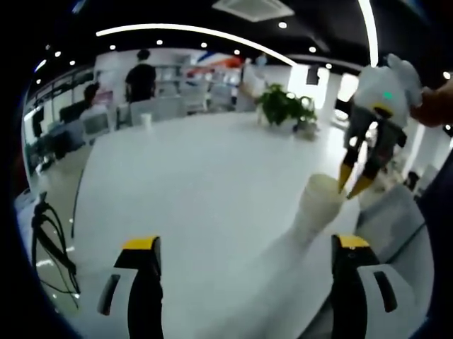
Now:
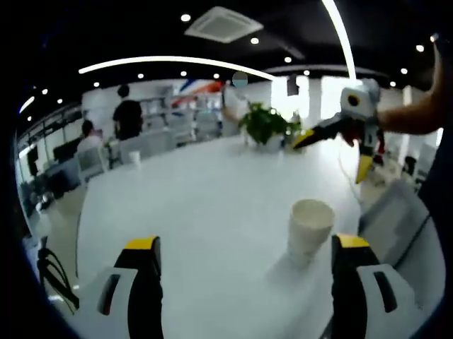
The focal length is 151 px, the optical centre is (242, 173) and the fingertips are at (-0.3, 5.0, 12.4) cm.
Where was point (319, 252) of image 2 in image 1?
[318, 238]
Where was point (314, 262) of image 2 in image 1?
[313, 247]
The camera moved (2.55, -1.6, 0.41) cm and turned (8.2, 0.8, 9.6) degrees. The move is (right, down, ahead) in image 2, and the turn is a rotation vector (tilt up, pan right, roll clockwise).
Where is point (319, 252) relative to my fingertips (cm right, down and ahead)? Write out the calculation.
Match in image 1: (318, 238)
Lens distortion: noticeable, but triangulation still works here
Without the rotation = (318, 238) rotated by (-8.2, -0.8, -9.6) degrees = (333, 250)
Parallax in x = 333 - 319 = 14 px
Pixels from centre = 333 - 242 = 91 px
Depth = (focal length · move right - pixels from centre · move ahead) / parallax = (151 · 2.55 - 91 · 0.41) / 14 = (385.05 - 37.31) / 14 = 347.74 / 14 = 24.8 cm
Right of the camera ≈ 15.7 cm
Down from the camera ≈ 16.0 cm
From the fingertips = (right, down, depth) - fingertips = (15.7, 16.0, 24.8) - (-0.3, 5.0, 12.4) = (16.0, 11.0, 12.4) cm
Between the fingers? no
